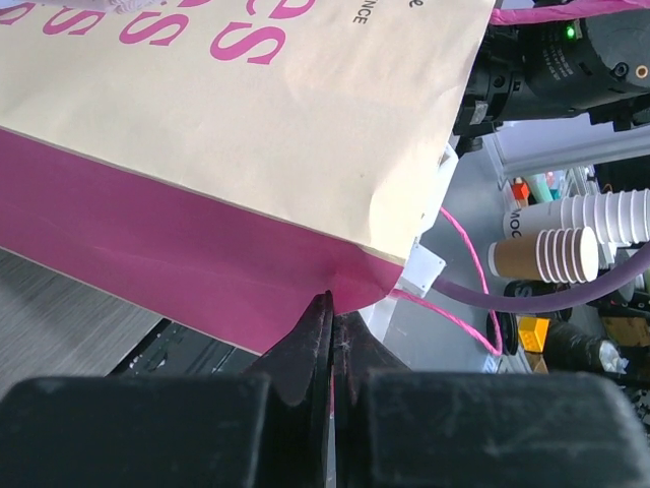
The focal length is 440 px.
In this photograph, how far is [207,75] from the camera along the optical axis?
137 millimetres

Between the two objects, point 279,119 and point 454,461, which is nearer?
point 454,461

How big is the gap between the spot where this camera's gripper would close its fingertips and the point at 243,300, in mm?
31

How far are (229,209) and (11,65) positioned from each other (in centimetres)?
9.5

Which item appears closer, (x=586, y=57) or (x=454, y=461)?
(x=454, y=461)

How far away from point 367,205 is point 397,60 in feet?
0.172

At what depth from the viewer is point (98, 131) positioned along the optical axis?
5.19 inches

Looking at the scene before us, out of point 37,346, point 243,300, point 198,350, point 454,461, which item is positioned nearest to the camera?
point 454,461

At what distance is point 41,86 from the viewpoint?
14.1 centimetres

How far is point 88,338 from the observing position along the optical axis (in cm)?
30.9

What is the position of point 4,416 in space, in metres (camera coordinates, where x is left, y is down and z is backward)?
(0.024, 0.013, -0.033)

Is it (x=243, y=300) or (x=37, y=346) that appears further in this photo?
(x=37, y=346)

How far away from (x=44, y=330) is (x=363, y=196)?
0.269 meters

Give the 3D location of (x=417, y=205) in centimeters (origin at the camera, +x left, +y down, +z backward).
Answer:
(-2.5, -1.0, -11.8)

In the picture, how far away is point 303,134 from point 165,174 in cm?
4.0

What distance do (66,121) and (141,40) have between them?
0.120 feet

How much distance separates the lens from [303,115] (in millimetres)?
129

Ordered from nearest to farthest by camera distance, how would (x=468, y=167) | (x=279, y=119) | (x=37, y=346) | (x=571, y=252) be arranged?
1. (x=279, y=119)
2. (x=37, y=346)
3. (x=571, y=252)
4. (x=468, y=167)

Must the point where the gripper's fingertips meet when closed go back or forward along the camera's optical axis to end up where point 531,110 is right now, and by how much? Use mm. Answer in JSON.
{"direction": "forward", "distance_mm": 75}

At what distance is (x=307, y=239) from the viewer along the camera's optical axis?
0.119 meters

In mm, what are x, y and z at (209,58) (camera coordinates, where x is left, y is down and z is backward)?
(36, -59, -139)

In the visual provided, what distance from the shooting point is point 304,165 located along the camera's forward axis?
4.82 inches

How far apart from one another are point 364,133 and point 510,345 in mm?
764

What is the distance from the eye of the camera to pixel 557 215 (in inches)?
30.05

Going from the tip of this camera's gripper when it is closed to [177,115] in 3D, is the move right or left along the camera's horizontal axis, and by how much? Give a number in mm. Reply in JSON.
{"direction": "left", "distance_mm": 46}

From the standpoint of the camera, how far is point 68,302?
302 millimetres

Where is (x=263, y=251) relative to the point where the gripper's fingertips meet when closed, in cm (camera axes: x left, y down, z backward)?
(2.0, -1.7, 1.9)
